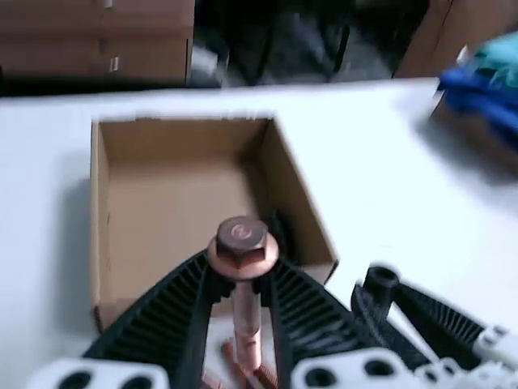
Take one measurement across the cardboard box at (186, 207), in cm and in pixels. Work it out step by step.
Real size ≈ 14.5 cm
Opposite edges: (92, 228), (303, 183)
Size in pixels = √((303 − 92)² + (228 − 183)²) = 216 px
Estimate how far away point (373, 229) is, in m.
0.327
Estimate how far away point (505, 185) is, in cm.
40.8
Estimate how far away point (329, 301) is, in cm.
9.7
